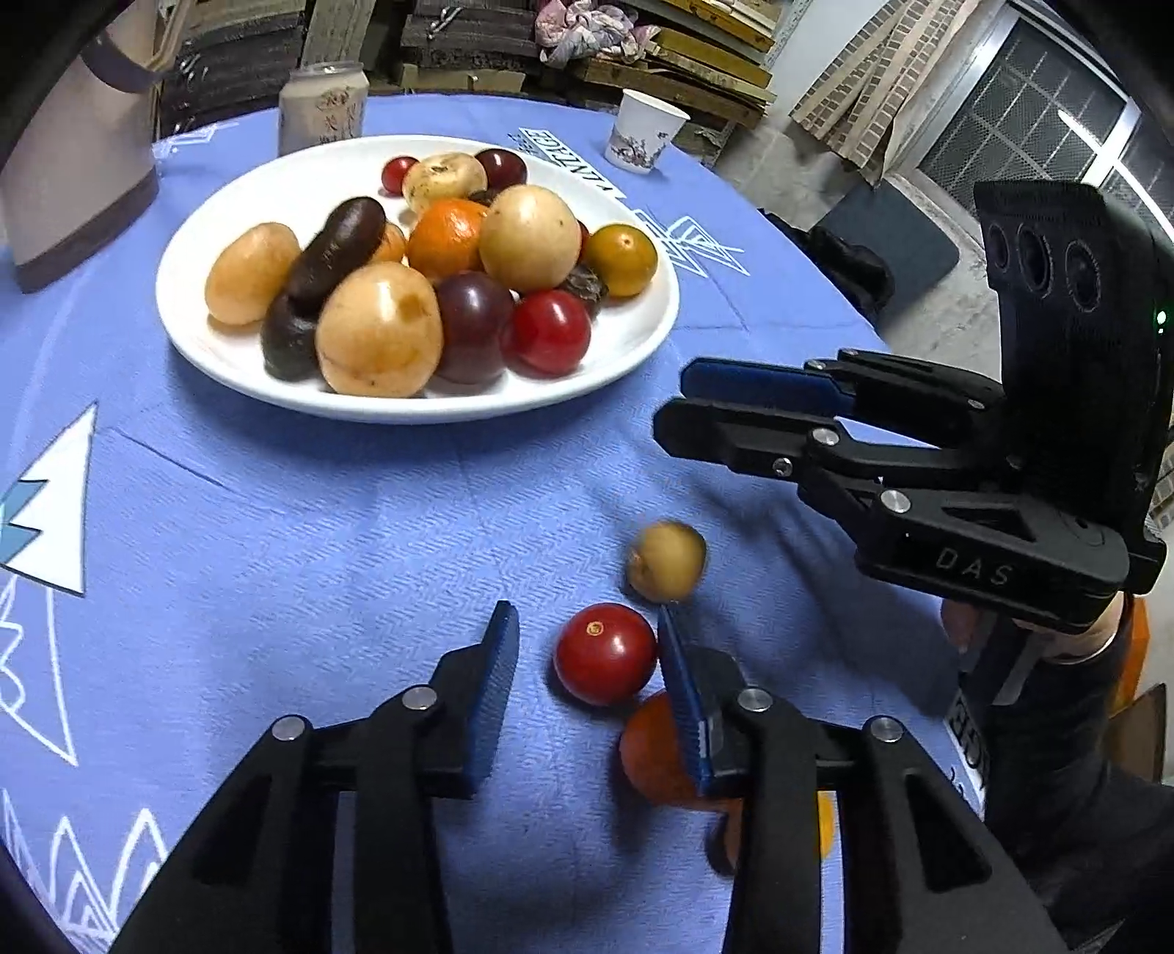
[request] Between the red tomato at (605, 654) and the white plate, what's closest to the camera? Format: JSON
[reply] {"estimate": "red tomato"}
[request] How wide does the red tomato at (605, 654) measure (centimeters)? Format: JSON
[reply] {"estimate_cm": 3}
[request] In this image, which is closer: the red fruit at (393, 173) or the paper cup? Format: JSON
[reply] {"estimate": "red fruit"}
